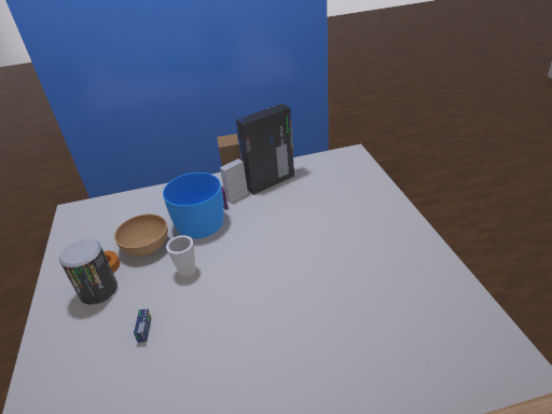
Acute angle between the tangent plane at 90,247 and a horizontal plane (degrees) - 0 degrees
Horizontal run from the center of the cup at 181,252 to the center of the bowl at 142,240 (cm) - 13cm
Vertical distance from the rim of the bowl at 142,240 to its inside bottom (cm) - 4cm
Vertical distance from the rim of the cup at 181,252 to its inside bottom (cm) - 6cm
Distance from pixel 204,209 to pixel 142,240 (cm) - 17cm
